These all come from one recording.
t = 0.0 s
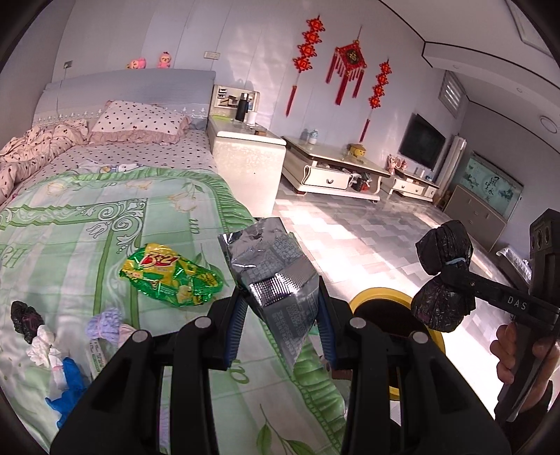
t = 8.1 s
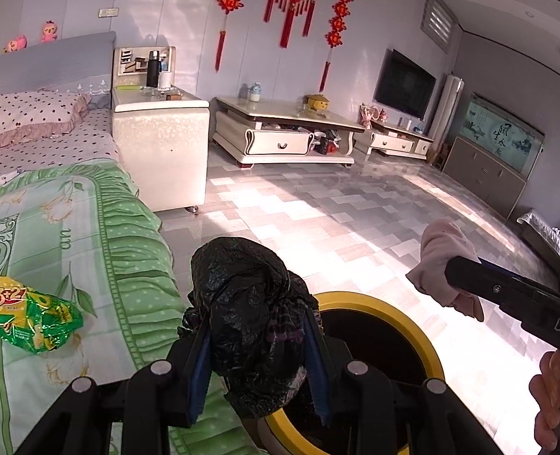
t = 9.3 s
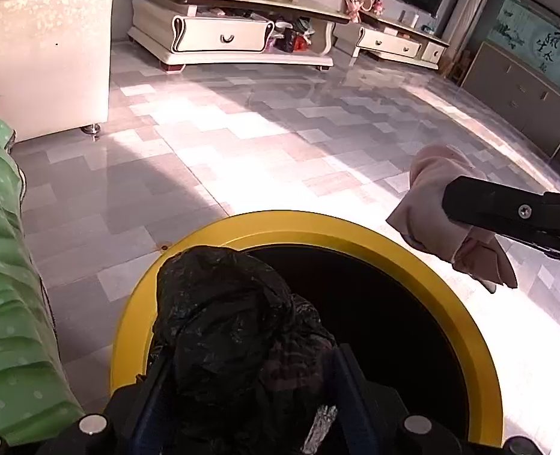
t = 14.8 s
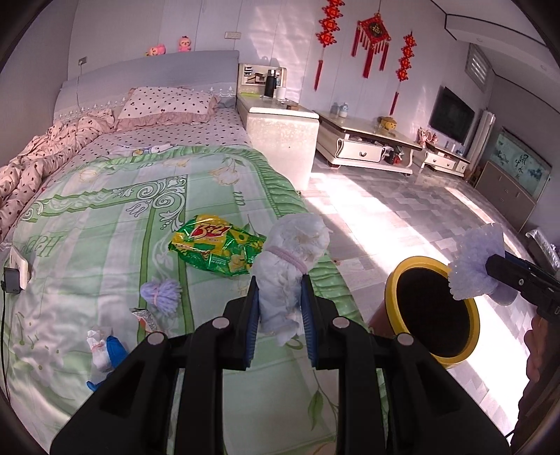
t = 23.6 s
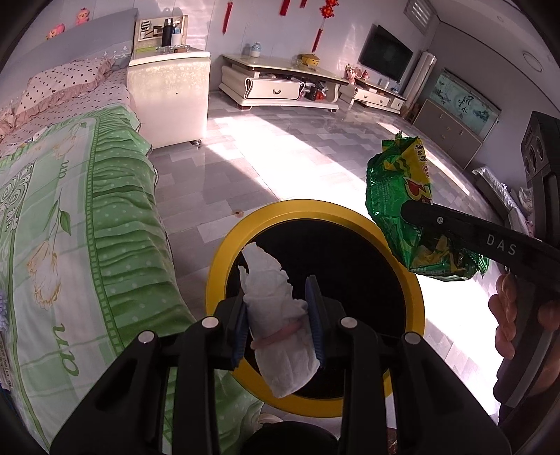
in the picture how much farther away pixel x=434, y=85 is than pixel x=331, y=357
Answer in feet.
About 9.2 ft

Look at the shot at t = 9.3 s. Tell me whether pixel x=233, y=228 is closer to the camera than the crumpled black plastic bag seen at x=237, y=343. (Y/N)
N

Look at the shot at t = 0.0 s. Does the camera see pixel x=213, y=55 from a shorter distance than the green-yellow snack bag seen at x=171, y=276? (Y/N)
N

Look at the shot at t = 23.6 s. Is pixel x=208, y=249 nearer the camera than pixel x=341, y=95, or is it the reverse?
Pixel x=208, y=249

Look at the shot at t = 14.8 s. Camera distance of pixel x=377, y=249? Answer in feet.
About 4.1 ft

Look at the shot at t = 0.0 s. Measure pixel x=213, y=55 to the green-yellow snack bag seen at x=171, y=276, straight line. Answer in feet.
About 7.4 ft

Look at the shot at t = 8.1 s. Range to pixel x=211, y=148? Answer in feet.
About 7.6 ft

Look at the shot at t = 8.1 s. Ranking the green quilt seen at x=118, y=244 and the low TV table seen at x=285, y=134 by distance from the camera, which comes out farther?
The low TV table

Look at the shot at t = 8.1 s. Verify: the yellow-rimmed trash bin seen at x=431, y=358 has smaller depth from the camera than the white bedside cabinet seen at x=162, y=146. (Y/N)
Y

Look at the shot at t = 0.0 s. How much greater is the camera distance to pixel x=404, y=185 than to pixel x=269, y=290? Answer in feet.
About 10.8 ft

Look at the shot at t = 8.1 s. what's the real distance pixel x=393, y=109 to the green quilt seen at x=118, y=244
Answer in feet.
About 14.0 ft

